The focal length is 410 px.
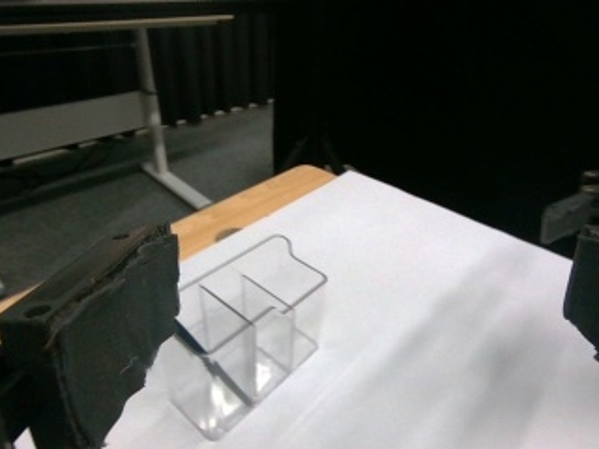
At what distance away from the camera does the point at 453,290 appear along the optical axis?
18.03 inches

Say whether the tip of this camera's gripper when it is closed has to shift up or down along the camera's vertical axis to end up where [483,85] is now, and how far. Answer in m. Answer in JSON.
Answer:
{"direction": "up", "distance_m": 0.388}

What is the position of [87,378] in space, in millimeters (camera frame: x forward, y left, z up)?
(63, 32, -23)

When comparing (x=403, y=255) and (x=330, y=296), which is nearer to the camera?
(x=330, y=296)

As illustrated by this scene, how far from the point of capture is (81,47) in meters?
1.734

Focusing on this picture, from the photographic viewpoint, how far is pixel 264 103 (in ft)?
9.440

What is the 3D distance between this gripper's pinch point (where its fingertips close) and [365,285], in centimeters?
35.9

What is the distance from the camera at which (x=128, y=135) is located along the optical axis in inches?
90.65

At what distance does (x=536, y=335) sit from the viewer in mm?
405

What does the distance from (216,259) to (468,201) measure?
3.187 ft

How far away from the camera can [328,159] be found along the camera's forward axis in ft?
5.278

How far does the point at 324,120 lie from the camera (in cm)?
156.4

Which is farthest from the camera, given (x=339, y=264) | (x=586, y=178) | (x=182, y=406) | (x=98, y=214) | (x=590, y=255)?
(x=98, y=214)

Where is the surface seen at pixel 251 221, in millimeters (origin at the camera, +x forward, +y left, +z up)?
(593, 67, 4)

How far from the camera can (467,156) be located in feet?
3.870

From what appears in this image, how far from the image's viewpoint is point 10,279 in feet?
4.470

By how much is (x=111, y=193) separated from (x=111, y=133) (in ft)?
0.846

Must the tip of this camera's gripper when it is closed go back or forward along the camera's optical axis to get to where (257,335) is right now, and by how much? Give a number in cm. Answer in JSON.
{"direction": "forward", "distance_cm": 17.6}

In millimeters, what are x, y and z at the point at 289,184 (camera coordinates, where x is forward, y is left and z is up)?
(690, 16, 68)

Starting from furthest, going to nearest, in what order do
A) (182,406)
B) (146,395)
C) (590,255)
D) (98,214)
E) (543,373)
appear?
(98,214), (543,373), (146,395), (182,406), (590,255)

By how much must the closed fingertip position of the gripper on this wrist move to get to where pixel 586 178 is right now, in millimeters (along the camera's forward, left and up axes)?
(157, -183, 40)

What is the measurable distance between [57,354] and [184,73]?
98.31 inches

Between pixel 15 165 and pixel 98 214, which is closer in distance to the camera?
pixel 98 214

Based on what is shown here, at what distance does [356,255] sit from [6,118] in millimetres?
1469

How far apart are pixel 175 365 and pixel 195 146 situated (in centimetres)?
208.4

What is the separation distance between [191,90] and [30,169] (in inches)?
35.93
